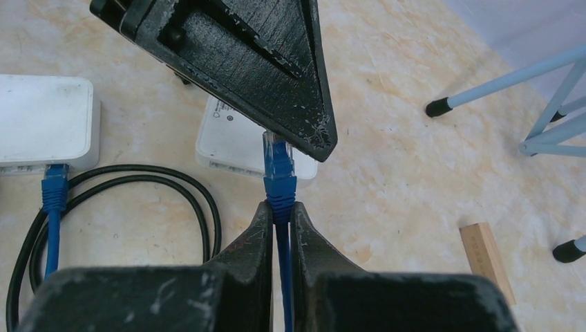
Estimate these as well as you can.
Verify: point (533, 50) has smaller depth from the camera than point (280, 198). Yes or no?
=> no
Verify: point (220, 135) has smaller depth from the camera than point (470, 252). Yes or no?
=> yes
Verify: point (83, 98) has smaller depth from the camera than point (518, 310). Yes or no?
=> yes
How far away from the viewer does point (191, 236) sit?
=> It's about 0.229 metres away.
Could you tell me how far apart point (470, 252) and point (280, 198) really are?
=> About 0.257 metres.
